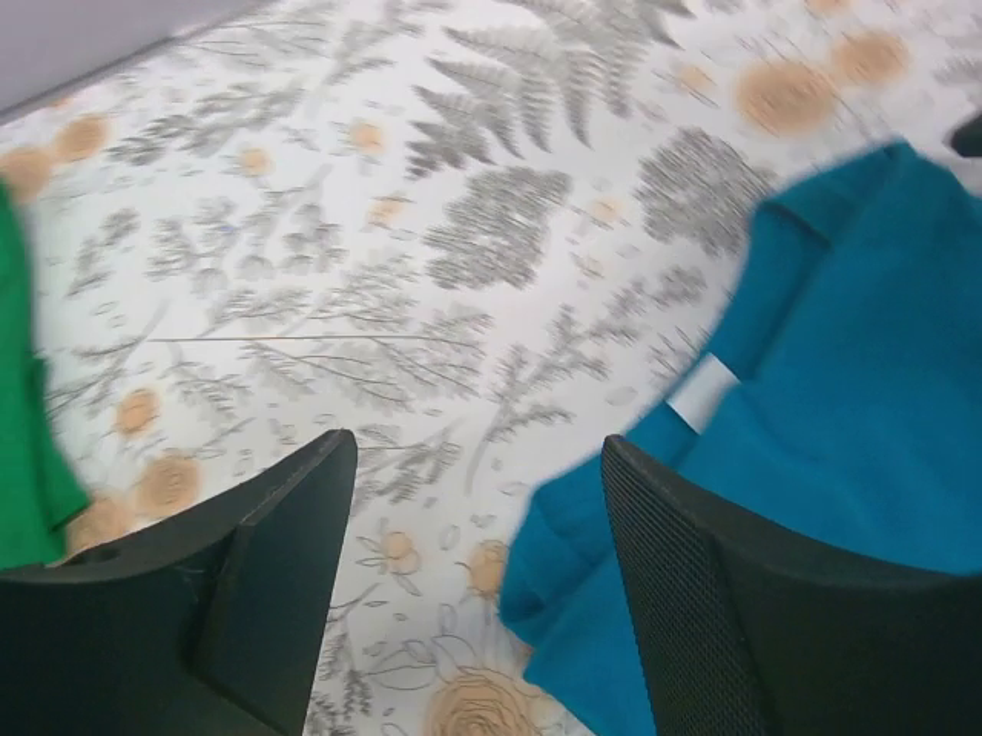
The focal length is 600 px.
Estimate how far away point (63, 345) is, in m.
0.28
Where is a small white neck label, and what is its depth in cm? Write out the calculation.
Location: (697, 399)
Endpoints: (682, 418), (726, 367)
Apparent size = √((726 - 682)² + (418 - 367)²) = 67 px
True size ≈ 2.6 cm
Depth = focal length × true size / apparent size = 600 × 2.6 / 67 = 23.3 cm
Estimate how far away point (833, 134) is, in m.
0.26
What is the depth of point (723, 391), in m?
0.22
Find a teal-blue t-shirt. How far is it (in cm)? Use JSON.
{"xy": [847, 433], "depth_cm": 20.4}
